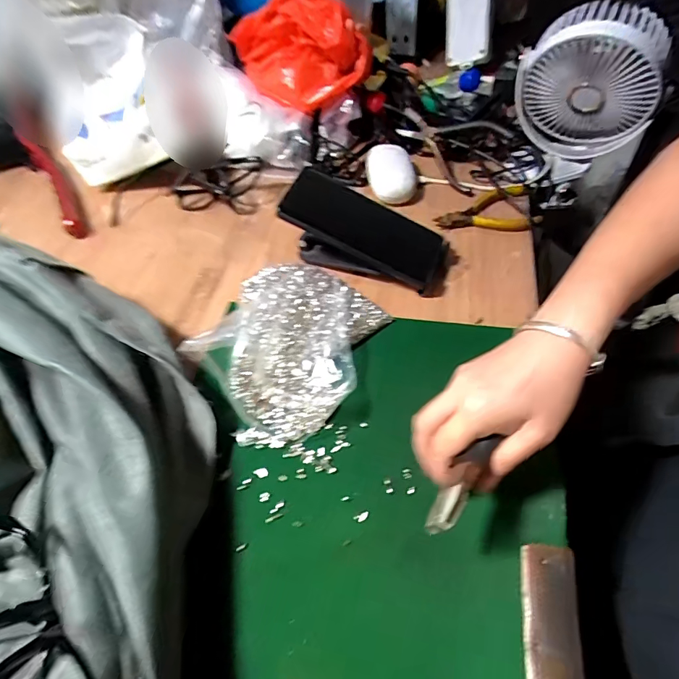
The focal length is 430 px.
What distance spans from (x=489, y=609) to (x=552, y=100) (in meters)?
0.557

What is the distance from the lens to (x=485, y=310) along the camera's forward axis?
0.417 meters

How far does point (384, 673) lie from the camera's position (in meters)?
0.245

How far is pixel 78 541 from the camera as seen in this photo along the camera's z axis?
251 mm

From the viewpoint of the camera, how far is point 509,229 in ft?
1.608

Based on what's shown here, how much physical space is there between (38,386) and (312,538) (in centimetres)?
21.7

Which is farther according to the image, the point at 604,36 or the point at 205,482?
the point at 604,36

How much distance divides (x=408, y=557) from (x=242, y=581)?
115 millimetres

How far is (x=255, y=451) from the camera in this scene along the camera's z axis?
34.2 centimetres

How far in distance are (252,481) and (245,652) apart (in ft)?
0.368

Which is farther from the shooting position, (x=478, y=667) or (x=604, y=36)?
(x=604, y=36)

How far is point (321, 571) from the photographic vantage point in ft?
0.925

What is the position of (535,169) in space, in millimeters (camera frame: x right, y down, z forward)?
(249, -213, 545)

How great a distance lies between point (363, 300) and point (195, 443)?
0.195 metres

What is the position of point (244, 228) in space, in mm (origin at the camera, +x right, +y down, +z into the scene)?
(-111, -129, 534)

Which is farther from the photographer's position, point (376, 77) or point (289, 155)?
point (376, 77)

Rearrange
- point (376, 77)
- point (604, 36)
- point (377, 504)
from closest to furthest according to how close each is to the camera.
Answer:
point (377, 504) → point (604, 36) → point (376, 77)

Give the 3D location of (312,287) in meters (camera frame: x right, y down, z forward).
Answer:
(-0.024, -0.047, 0.413)

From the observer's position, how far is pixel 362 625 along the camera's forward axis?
262 mm

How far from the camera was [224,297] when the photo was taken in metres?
0.462

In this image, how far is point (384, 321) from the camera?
1.350ft

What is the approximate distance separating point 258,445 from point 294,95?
473 mm

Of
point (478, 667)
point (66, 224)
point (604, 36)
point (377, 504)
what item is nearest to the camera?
point (478, 667)
